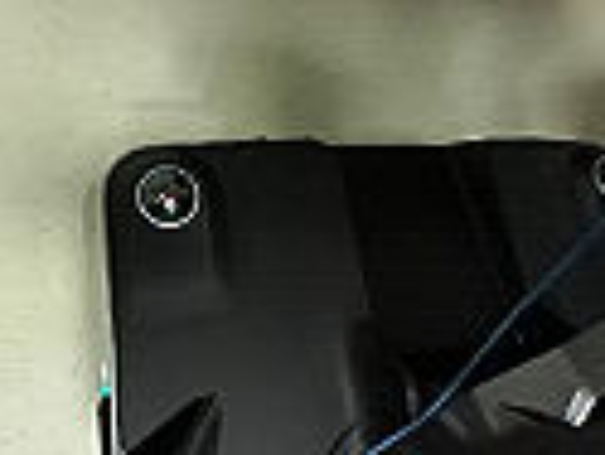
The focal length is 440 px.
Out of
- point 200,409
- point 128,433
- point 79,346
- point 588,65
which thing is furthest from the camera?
point 588,65

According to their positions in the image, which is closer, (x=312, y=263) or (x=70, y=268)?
(x=312, y=263)

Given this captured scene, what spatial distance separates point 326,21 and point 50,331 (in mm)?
700

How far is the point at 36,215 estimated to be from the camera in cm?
60.4

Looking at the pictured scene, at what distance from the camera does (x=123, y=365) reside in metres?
0.340

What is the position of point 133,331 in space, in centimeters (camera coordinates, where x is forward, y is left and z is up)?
(34.7, 13.6, -8.3)

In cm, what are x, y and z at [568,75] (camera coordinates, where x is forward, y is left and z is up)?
(102.9, -60.7, 34.9)

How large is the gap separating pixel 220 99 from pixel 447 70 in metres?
0.482

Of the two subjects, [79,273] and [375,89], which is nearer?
[79,273]

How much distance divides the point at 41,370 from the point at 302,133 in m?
0.537

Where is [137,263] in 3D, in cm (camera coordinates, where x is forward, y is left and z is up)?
(36.0, 13.7, -3.0)

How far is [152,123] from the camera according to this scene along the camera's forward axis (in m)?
0.681

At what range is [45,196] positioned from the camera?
24.08 inches

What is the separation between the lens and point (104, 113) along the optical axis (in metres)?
0.658

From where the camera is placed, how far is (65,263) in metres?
0.605

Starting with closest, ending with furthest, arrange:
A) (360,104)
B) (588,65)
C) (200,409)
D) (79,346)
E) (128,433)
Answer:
(200,409), (128,433), (79,346), (360,104), (588,65)

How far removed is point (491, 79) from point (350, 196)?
2.118 ft

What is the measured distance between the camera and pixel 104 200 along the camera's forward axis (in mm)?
360

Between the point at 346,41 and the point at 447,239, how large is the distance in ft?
1.644

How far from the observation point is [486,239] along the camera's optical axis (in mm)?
514

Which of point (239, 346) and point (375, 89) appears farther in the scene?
point (375, 89)

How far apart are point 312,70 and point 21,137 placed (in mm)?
485

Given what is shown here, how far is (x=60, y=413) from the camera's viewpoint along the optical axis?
1.892 ft
